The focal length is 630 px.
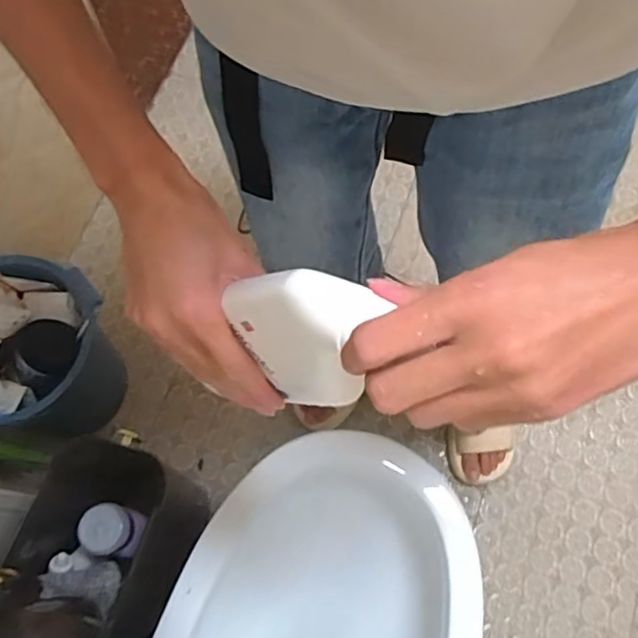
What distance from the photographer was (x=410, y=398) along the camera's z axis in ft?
0.839

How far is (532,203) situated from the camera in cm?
49.7

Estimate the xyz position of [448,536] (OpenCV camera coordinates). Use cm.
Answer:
(14.9, 25.1, 72.6)

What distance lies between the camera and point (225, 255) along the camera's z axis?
37.6 cm

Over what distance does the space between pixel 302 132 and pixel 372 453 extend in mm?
433

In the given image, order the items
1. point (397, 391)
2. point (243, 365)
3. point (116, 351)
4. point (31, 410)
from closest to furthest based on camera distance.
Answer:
point (397, 391)
point (243, 365)
point (31, 410)
point (116, 351)

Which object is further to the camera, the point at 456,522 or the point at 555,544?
the point at 555,544

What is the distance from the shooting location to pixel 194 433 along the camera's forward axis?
1192 mm

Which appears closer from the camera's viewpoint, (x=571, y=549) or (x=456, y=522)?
(x=456, y=522)

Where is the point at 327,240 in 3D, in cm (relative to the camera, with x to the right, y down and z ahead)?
(0.9, -8.1, 65.3)

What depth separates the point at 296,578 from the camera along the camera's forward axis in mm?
788

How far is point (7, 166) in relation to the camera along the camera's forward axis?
1.086 m

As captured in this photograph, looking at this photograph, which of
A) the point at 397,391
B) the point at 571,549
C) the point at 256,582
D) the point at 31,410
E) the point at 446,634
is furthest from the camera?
the point at 571,549

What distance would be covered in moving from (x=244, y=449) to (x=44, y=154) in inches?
25.47

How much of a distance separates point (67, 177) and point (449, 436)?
874 mm

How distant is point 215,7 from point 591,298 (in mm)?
312

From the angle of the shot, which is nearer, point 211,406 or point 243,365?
point 243,365

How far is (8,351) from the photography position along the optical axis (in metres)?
0.959

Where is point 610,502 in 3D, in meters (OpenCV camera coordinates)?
(0.527, 0.331, 1.134)

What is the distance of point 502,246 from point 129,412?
87.5 cm

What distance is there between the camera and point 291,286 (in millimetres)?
298

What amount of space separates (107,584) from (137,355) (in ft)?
1.641

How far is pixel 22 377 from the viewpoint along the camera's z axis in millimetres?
951
